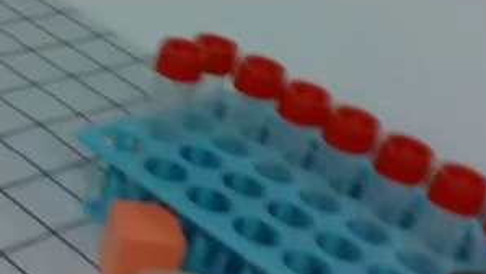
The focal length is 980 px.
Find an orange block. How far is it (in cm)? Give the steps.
Pixel: (144, 237)
Endpoints: (102, 246), (179, 224)
Size in pixels = √((179 - 102)² + (246 - 224)²) = 80 px
Actual size ≈ 3.6 cm
Depth = focal length × actual size / size in pixels = 980 × 3.6 / 80 = 44.1 cm
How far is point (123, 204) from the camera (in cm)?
43.6
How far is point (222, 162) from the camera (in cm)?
46.6
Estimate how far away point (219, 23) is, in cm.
65.4
